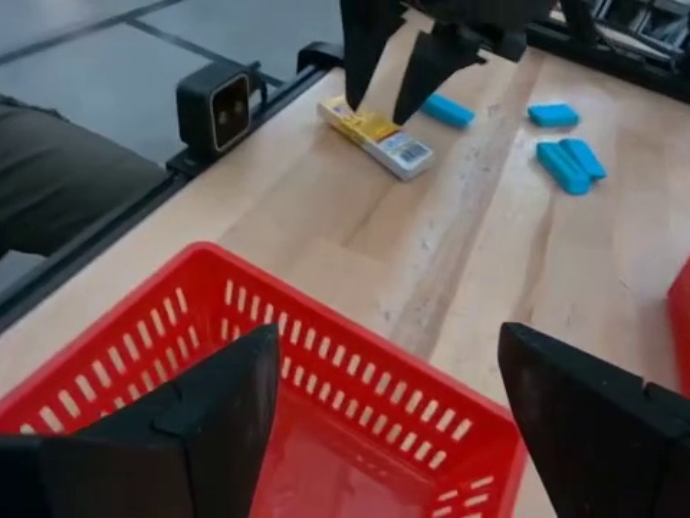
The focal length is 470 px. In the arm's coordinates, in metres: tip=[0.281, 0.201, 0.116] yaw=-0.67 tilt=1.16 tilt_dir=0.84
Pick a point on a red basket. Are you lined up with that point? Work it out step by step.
Red basket: pixel (394, 445)
Where the gripper would land if it went straight down: (329, 506)
Error right in the image ≈ 0.028 m
Error up in the image ≈ 0.023 m
Image right, in the arm's axes = (cos(yaw), sin(yaw)) = (cos(-0.67), sin(-0.67)) = (0.784, -0.621)
Image up, in the arm's axes = (-sin(yaw), cos(yaw)) = (0.621, 0.784)
Move = error right × image right + error up × image up = 0.028 × (0.784, -0.621) + 0.023 × (0.621, 0.784) = (0.036, 0.001) m
Target = tip + move = (0.281, 0.201) + (0.036, 0.001) = (0.317, 0.202) m
Distance to move = √(0.036² + 0.001²) = 0.036 m
Lined up (within 0.02 m)? 0.036 ≥ 0.02, so no
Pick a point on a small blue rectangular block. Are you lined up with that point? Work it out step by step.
Small blue rectangular block: pixel (439, 107)
Where the gripper would land if it went straight down: (329, 506)
Error right in the image ≈ 0.087 m
Error up in the image ≈ 0.327 m
Image right, in the arm's axes = (cos(yaw), sin(yaw)) = (cos(-0.67), sin(-0.67)) = (0.784, -0.621)
Image up, in the arm's axes = (-sin(yaw), cos(yaw)) = (0.621, 0.784)
Move = error right × image right + error up × image up = 0.087 × (0.784, -0.621) + 0.327 × (0.621, 0.784) = (0.271, 0.202) m
Target = tip + move = (0.281, 0.201) + (0.271, 0.202) = (0.552, 0.403) m
Distance to move = √(0.271² + 0.202²) = 0.338 m
Lined up (within 0.02 m)? 0.338 ≥ 0.02, so no
